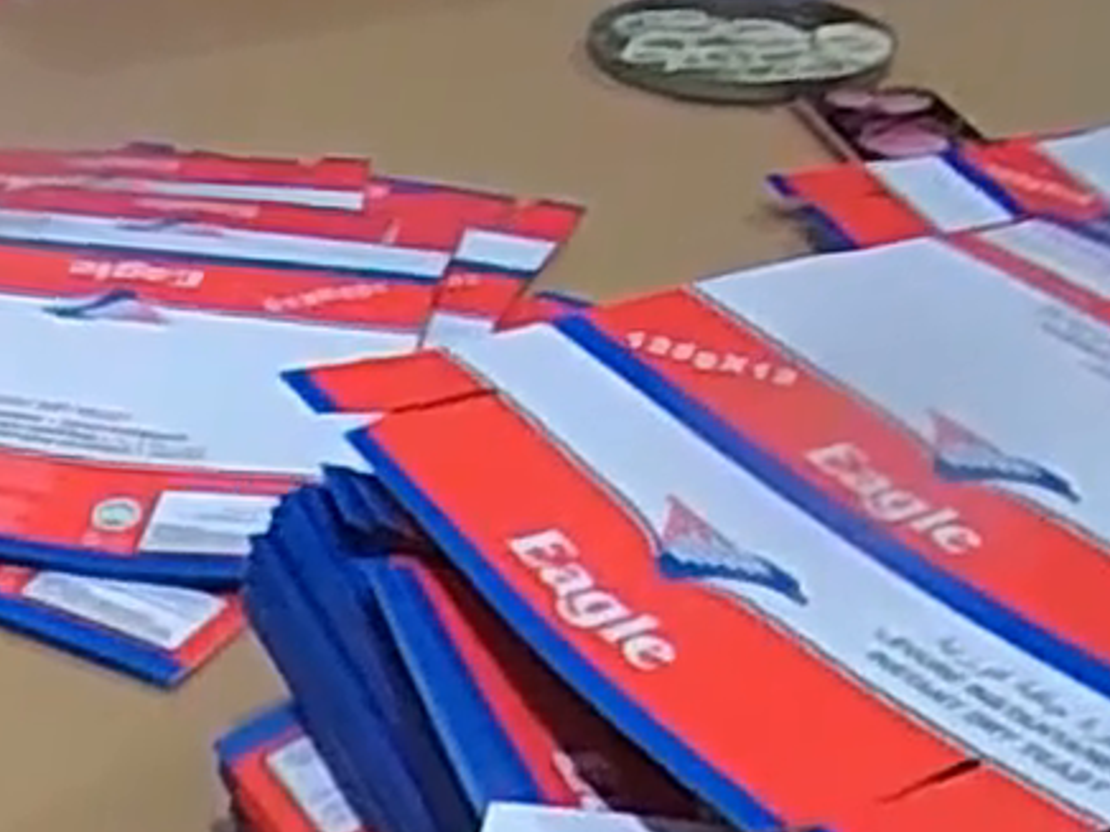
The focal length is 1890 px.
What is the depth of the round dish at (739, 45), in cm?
106.7
